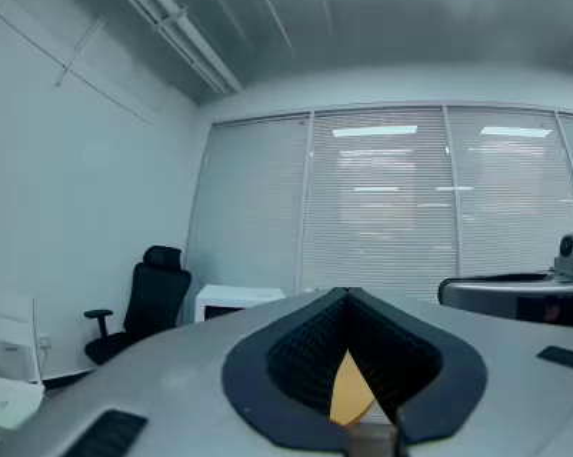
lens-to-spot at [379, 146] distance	143 cm
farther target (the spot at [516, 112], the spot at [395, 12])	the spot at [395, 12]
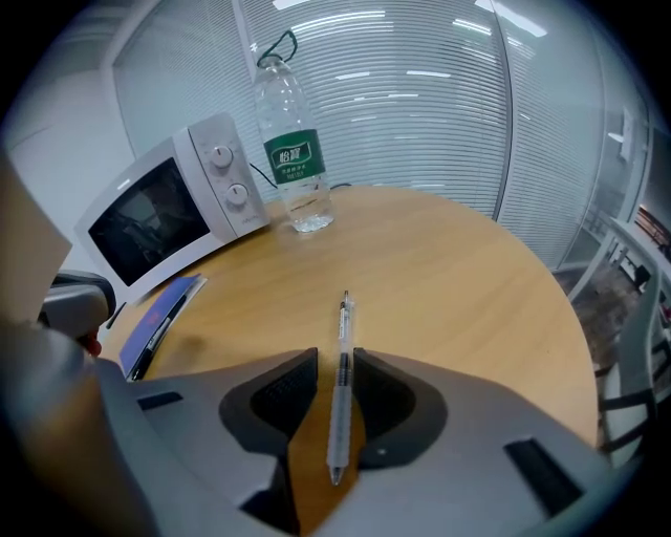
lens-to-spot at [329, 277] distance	18 cm
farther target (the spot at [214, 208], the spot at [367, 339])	the spot at [214, 208]
